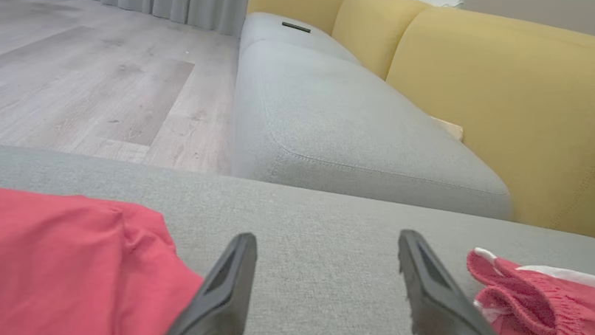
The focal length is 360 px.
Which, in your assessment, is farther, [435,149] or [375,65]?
[375,65]

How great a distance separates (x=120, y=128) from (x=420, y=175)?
1.037 meters

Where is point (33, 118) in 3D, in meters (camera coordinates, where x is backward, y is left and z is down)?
(-1.193, 0.826, -0.152)

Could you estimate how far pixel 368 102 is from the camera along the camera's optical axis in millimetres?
913

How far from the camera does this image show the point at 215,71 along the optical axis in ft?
7.551

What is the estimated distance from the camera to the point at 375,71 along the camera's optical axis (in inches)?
69.30

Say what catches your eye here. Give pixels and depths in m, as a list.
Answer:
- grey seat (331, 130): 0.688 m
- garment (0, 299): 0.150 m

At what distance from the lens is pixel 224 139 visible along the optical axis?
1.400 m

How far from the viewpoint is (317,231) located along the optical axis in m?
0.332

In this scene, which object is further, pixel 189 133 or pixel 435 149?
pixel 189 133

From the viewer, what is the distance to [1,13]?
221.9 cm

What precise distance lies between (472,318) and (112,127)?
1.377m

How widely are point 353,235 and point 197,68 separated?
208.0cm

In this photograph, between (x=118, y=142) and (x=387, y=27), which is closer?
(x=118, y=142)

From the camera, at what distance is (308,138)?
65.0cm

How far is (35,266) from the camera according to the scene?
16.2 centimetres

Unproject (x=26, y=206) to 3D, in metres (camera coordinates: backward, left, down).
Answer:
(-0.177, 0.129, 0.019)

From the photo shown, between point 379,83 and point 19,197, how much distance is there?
1.241 metres
